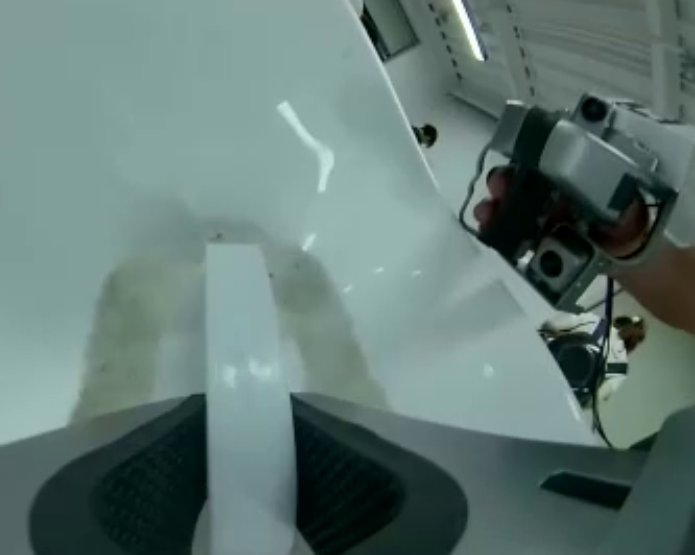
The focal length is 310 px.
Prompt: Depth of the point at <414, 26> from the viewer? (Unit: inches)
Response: About 167.8 in.

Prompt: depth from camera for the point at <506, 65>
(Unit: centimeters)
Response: About 332.3 cm.

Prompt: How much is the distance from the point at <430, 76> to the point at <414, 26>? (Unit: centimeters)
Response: About 84.3 cm.

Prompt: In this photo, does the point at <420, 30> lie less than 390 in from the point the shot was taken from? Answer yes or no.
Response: Yes.

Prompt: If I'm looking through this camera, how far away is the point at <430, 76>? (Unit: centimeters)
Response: About 476.7 cm.

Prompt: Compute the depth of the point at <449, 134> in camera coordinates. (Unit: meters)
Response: About 4.399 m.

